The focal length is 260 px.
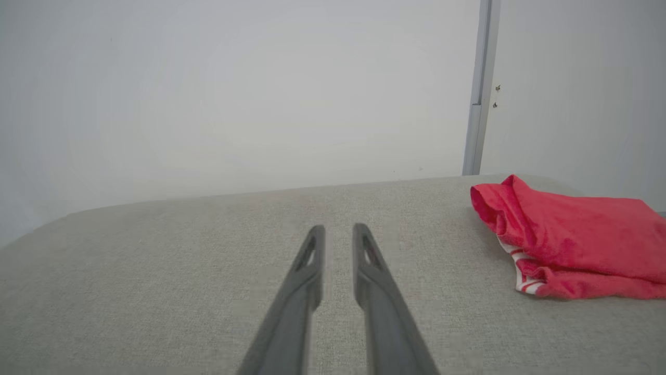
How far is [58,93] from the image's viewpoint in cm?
60.5

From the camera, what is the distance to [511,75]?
1.876 feet

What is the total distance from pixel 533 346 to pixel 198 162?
2.355ft

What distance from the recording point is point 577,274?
0.216 metres

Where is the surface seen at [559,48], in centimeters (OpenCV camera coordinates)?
(50.3, -30.3, 54.4)

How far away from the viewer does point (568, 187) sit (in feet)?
1.346

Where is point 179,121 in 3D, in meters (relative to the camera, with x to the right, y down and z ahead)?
(-0.373, -0.157, 0.623)

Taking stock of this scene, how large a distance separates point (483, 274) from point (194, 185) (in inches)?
27.49

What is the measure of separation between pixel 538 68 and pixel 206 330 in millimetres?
776

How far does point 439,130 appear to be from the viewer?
602mm

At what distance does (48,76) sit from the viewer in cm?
58.6

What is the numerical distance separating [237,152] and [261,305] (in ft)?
1.593

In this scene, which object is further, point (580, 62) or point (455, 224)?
point (580, 62)

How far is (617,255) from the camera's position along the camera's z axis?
218 millimetres

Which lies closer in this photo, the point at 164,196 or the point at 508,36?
the point at 508,36

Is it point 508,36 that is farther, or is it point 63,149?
point 63,149

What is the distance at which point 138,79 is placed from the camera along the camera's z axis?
1.912 feet

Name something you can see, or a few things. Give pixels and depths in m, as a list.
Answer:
- garment (567, 235): 0.232 m
